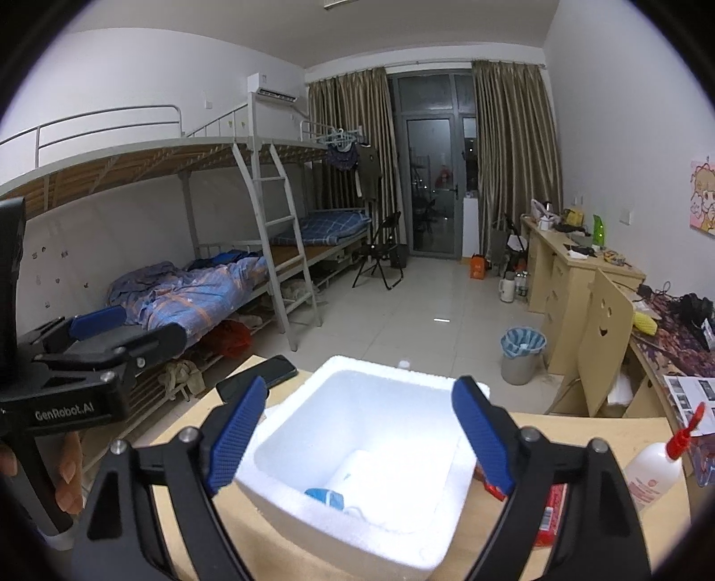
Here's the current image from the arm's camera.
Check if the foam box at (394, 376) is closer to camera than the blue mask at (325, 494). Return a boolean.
false
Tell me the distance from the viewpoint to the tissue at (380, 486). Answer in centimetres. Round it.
25 centimetres
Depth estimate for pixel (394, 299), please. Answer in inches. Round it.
101 inches
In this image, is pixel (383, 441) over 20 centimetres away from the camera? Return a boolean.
true
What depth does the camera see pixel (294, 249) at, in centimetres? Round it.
267 centimetres
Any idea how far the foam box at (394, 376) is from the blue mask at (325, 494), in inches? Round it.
5 inches
